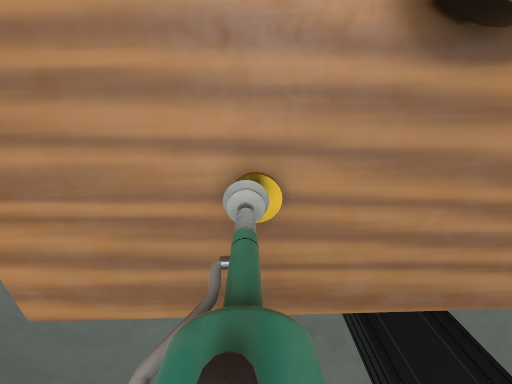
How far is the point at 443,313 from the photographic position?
0.587m

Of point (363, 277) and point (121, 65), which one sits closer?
point (121, 65)

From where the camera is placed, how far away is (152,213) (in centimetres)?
22.3

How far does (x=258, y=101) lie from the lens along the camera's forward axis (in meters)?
0.181

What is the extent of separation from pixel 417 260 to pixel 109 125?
1.256 feet

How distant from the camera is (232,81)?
0.175 metres

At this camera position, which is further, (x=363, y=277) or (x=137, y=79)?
(x=363, y=277)

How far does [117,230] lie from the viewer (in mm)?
232

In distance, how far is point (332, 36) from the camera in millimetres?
163

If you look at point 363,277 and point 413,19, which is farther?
point 363,277

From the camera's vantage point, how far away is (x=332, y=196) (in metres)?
0.216

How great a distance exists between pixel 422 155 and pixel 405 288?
7.26 inches

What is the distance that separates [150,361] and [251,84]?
0.630ft

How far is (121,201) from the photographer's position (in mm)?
218

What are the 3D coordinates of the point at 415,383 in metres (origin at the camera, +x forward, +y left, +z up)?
(0.436, -0.355, -0.426)

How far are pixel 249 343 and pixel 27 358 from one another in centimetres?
277.1

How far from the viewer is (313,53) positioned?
0.168m

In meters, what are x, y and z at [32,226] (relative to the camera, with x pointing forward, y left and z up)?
(0.229, 0.261, -0.040)

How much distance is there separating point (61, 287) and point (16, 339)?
2268 mm

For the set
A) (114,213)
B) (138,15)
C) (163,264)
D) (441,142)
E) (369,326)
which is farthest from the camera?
(369,326)

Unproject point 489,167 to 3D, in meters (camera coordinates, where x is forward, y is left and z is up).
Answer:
(0.205, -0.244, 0.026)

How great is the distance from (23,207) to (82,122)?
0.131 metres

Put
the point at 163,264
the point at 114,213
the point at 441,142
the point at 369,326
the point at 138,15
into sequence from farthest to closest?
the point at 369,326 → the point at 163,264 → the point at 114,213 → the point at 441,142 → the point at 138,15
